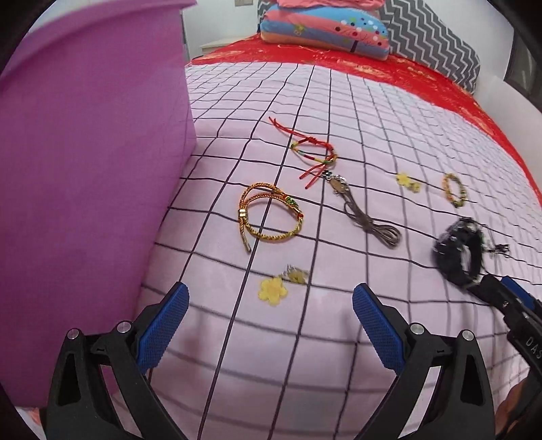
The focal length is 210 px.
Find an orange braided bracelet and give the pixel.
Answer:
(268, 213)

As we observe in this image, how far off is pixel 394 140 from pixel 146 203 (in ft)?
1.083

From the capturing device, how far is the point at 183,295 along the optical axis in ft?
0.343

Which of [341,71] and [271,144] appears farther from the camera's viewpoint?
[341,71]

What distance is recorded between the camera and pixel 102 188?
88mm

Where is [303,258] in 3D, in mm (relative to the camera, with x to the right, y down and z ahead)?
(25, 26, 160)

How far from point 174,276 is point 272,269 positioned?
3.05 inches

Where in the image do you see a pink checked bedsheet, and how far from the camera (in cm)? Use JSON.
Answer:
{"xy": [339, 355], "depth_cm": 12.1}

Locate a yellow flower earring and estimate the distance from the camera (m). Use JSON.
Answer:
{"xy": [273, 291], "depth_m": 0.146}

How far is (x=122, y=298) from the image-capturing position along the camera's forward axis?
0.114m

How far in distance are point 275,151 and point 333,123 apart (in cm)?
11.6

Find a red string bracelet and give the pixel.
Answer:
[313, 149]

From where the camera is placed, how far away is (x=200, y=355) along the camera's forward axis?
11.8 cm

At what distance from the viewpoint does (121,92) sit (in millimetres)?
80

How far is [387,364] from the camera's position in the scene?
61mm

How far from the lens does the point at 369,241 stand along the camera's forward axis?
0.171 metres

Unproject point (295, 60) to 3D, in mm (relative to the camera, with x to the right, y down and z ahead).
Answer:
(77, -536, 513)

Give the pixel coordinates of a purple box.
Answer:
(88, 169)

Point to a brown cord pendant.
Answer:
[367, 225]

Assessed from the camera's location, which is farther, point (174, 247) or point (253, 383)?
point (174, 247)

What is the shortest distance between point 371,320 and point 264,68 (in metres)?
0.574

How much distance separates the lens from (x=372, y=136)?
10.12 inches

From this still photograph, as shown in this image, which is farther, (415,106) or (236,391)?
(415,106)
